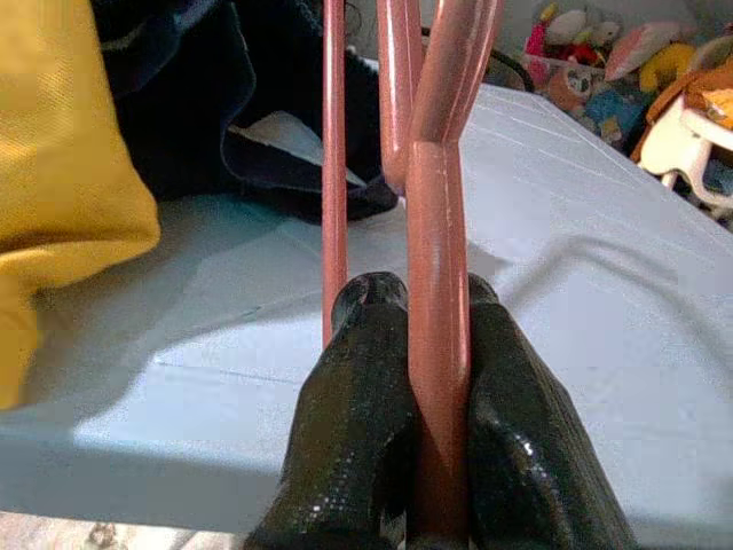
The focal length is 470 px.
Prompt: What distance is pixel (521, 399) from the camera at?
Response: 0.059m

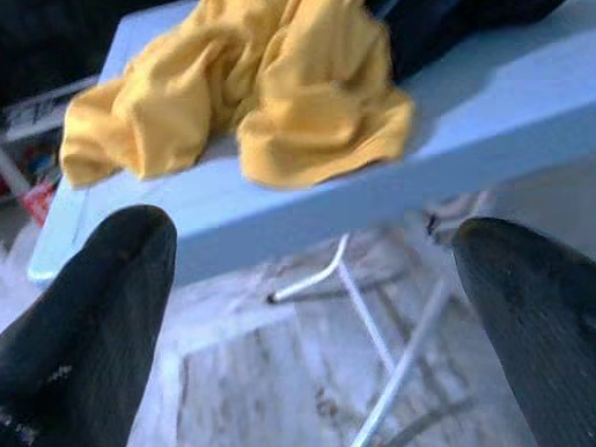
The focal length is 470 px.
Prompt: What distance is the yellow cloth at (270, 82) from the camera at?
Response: 0.281m

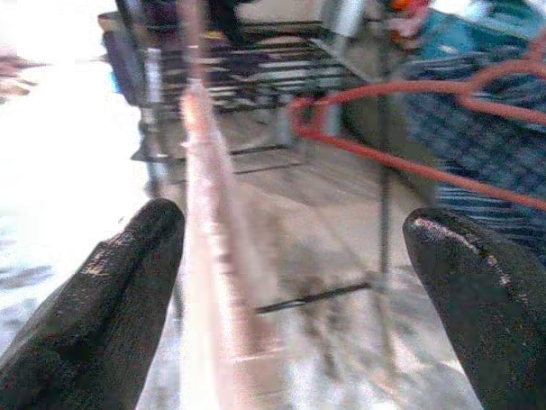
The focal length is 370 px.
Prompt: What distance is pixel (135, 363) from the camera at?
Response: 0.069m

